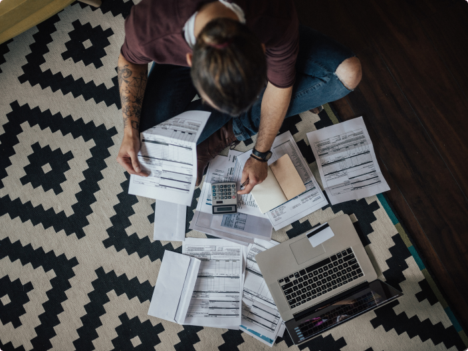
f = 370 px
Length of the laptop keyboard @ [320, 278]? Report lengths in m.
0.27
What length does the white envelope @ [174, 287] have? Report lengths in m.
0.24
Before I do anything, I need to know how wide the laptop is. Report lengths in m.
0.35
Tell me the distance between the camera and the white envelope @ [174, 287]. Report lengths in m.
1.33
